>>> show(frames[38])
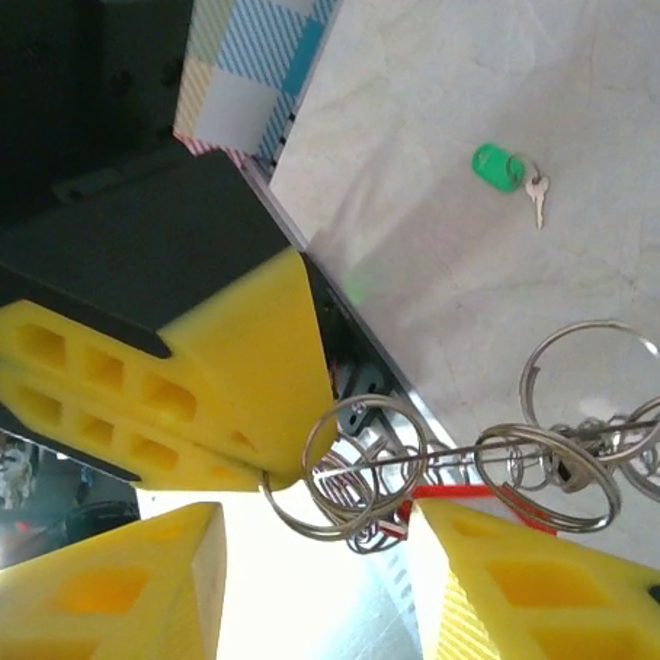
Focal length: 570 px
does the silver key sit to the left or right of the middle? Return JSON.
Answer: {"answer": "right"}
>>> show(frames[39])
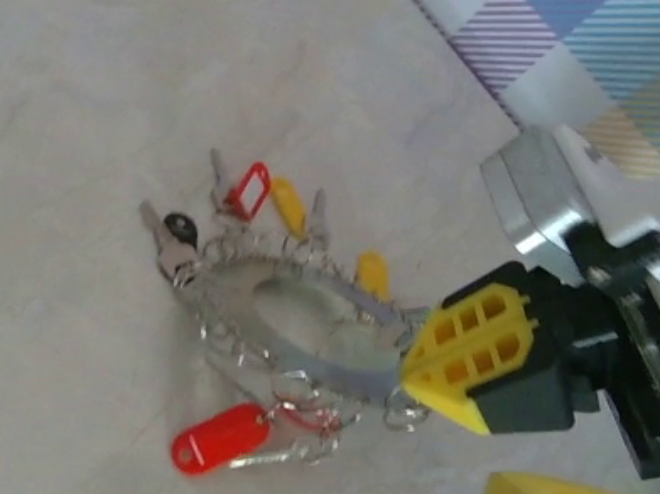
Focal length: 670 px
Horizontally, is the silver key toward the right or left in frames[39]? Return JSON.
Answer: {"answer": "left"}
